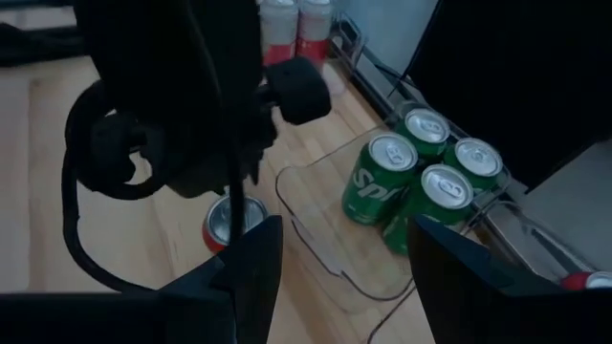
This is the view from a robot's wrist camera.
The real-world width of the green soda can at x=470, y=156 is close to 60 millimeters.
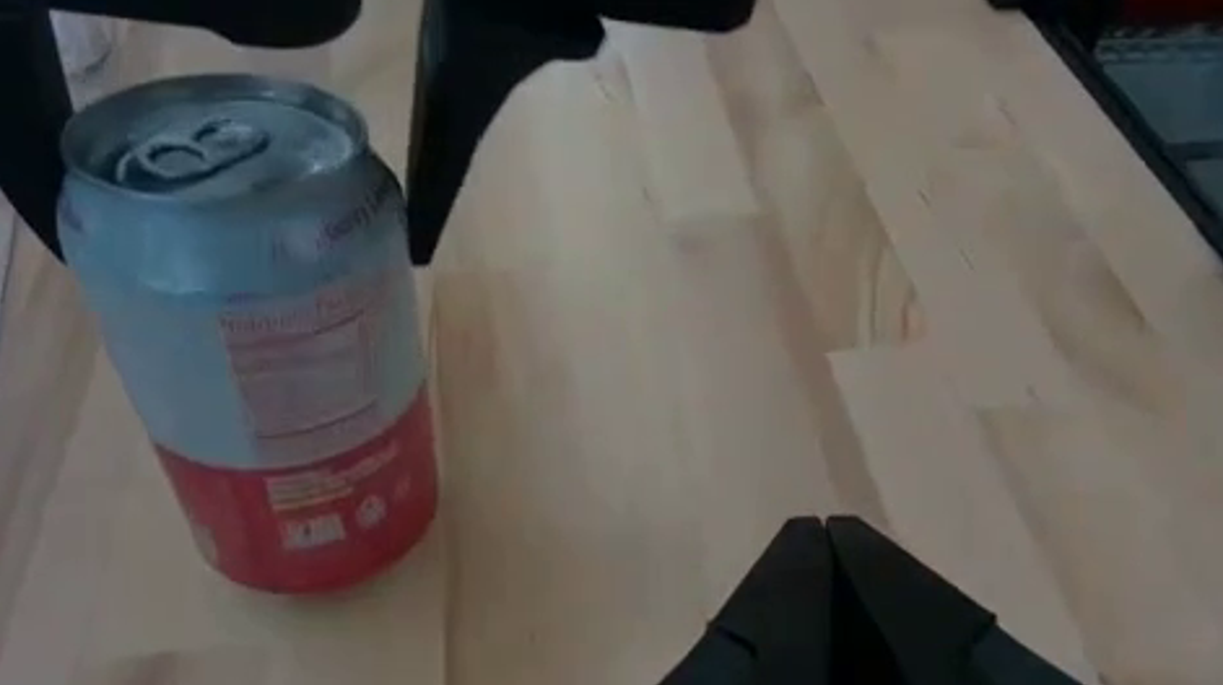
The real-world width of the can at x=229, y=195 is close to 63 millimeters.
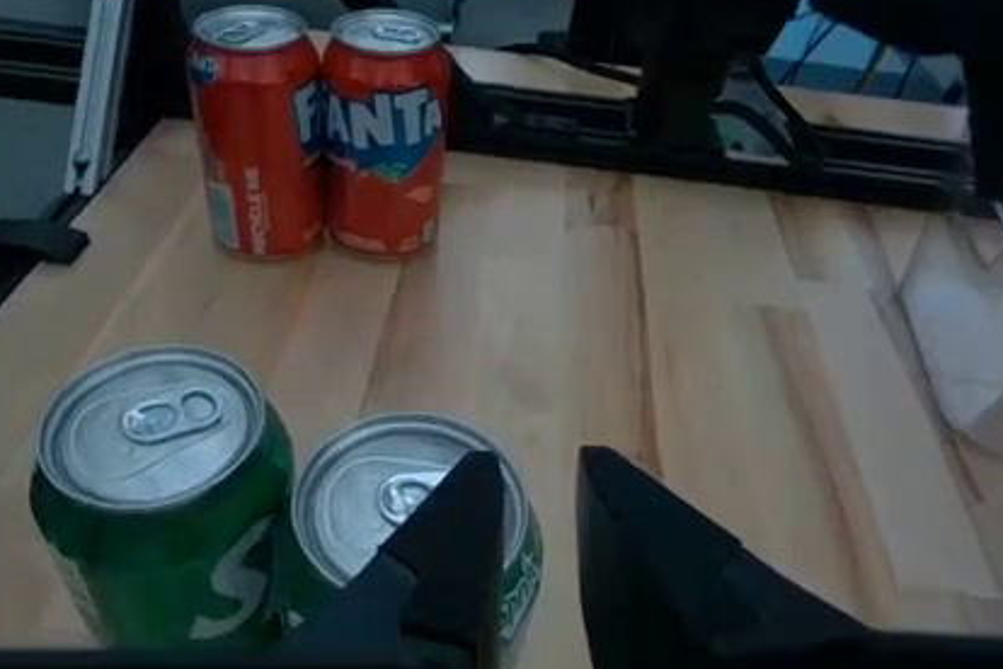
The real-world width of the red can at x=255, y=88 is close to 61 millimeters.
